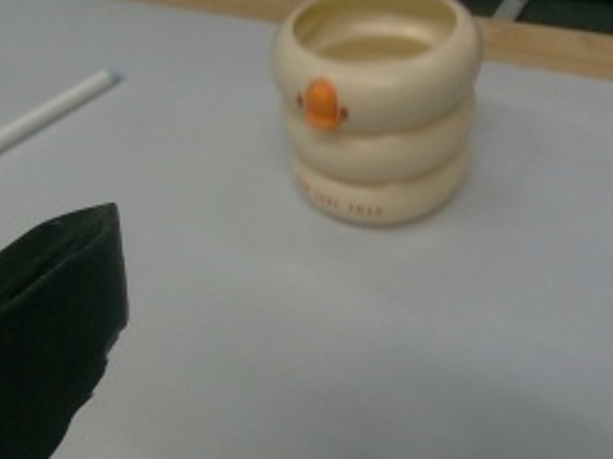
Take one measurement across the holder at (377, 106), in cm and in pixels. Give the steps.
Real size: about 9.0 cm
Opposite edges: (284, 103), (472, 103)
Apparent size = 472 - 284 = 188 px
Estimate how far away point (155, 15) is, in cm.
49.2
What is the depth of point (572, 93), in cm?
35.7
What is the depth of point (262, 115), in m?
0.37
